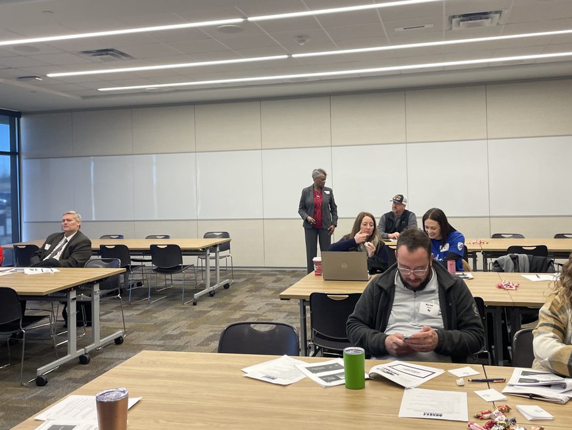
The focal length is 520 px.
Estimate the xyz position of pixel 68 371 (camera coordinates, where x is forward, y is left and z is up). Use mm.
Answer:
(4671, 1925, -1378)

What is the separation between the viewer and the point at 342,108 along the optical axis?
9.71 m

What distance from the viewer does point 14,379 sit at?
4.53 meters

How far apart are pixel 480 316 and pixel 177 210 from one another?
8.43m

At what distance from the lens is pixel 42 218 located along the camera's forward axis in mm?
11469

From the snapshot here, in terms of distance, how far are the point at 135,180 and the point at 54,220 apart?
2.15 meters

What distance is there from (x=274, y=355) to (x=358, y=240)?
2.21 metres

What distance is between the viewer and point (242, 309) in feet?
22.6

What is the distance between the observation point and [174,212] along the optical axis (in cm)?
1070

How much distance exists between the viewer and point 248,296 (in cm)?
772

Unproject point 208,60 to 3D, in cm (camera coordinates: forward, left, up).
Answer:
(734, 111, 221)

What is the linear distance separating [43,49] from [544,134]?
799cm

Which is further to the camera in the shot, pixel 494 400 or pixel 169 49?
pixel 169 49

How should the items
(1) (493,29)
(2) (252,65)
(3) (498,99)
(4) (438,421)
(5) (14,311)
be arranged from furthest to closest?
1. (3) (498,99)
2. (2) (252,65)
3. (1) (493,29)
4. (5) (14,311)
5. (4) (438,421)

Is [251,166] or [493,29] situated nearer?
[493,29]

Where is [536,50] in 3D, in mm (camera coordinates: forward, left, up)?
(7124, -3539, 2319)

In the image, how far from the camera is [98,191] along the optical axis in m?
11.1

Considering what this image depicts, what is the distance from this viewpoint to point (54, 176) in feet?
37.2

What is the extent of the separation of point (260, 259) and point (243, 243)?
0.47m

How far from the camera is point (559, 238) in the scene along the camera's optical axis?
7.17 meters

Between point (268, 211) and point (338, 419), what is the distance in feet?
27.9

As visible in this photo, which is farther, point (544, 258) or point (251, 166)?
point (251, 166)

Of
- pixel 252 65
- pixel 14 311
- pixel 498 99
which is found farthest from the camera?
pixel 498 99
